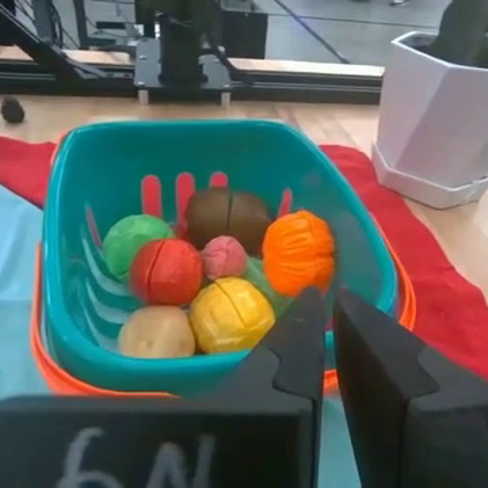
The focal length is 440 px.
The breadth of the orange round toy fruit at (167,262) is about 4.2 centimeters.
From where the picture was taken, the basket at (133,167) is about 32.9 centimeters away.
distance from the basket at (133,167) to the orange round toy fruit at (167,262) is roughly 10.8 centimeters
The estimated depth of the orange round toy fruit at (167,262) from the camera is 25.7 centimeters.
